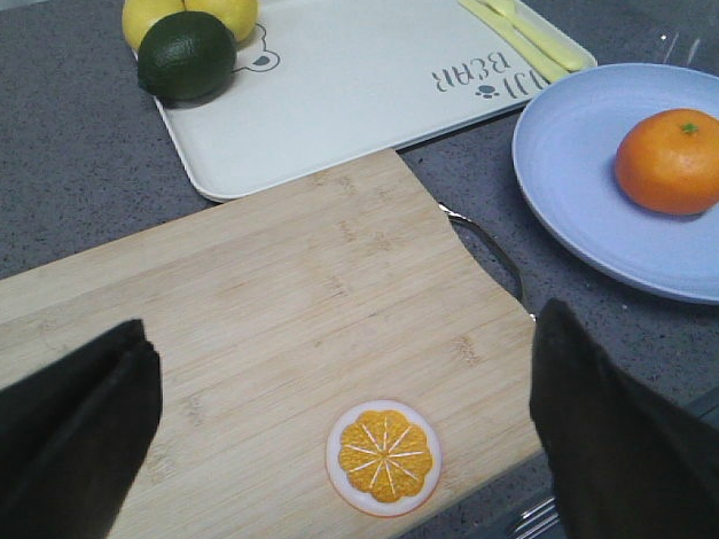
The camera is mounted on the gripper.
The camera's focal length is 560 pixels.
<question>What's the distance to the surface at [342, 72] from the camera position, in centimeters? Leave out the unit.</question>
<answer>51.4</answer>
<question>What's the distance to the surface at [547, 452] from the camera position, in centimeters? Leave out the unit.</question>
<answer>10.3</answer>
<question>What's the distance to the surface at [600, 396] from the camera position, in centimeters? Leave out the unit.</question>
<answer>8.7</answer>
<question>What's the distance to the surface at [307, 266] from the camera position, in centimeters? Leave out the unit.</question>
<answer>36.4</answer>
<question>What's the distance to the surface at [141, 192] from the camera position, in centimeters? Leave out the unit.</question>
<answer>42.4</answer>
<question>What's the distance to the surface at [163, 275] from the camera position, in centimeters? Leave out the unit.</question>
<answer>35.9</answer>
